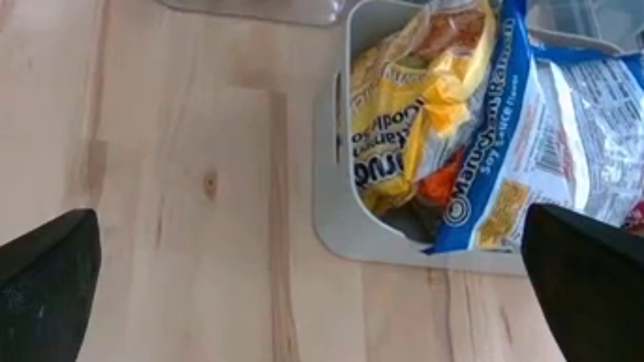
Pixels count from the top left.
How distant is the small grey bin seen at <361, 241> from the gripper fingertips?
Approx. 22.9 cm.

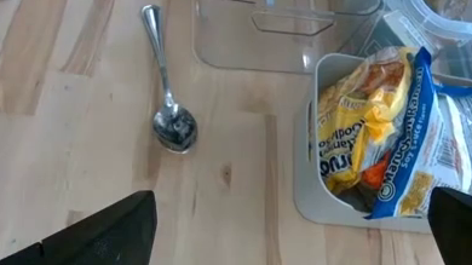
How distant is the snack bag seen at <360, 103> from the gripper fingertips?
Approx. 21.8 cm.

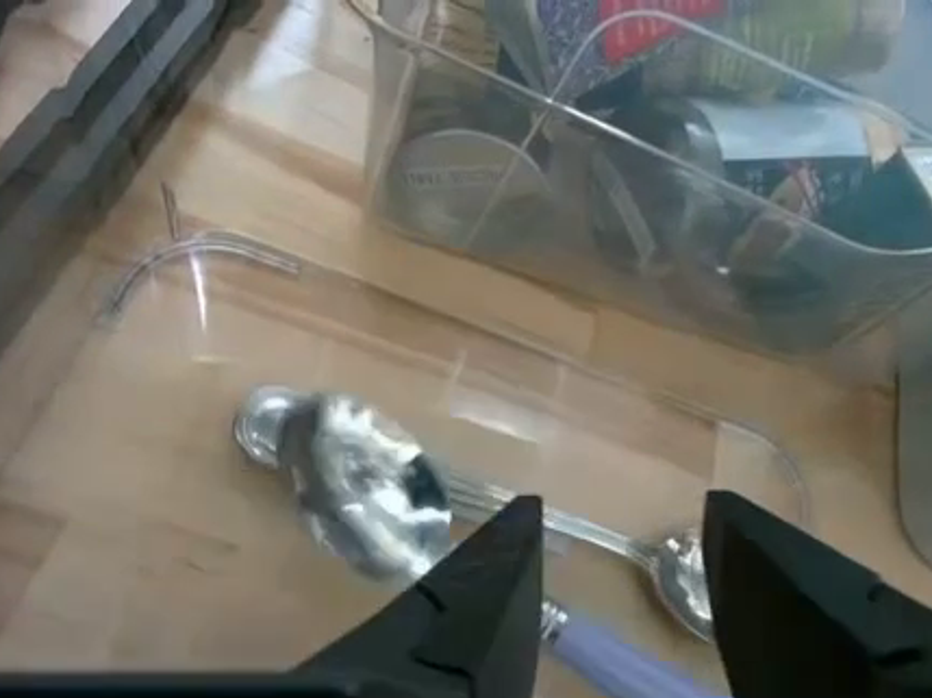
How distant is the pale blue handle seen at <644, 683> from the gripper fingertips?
Approx. 9.6 cm.

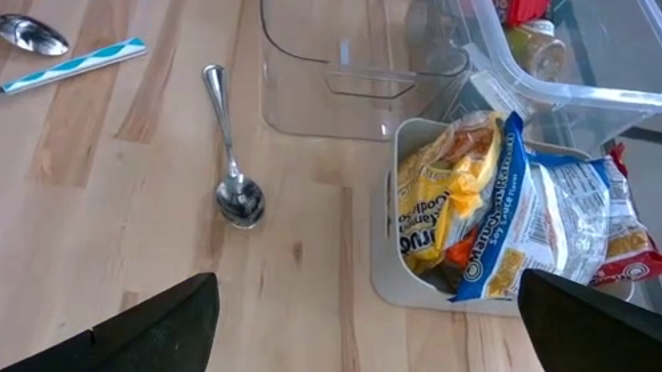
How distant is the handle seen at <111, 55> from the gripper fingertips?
Approx. 38.4 cm.

